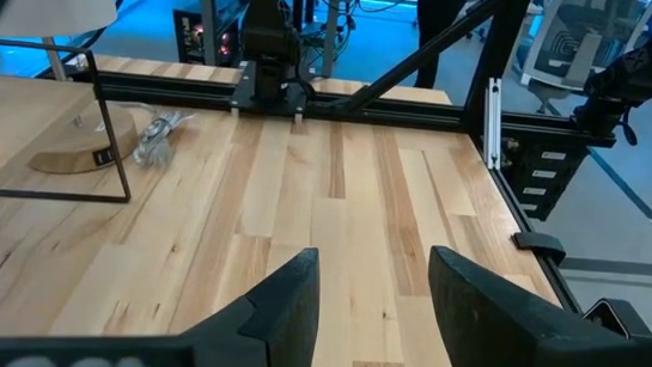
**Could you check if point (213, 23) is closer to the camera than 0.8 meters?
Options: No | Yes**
No

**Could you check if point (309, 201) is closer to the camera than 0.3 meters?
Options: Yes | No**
No

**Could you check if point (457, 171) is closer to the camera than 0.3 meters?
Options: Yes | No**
No

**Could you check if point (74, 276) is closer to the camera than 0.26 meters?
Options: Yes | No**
No

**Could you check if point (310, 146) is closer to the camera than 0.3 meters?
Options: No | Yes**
No

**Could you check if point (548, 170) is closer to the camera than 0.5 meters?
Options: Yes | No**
No

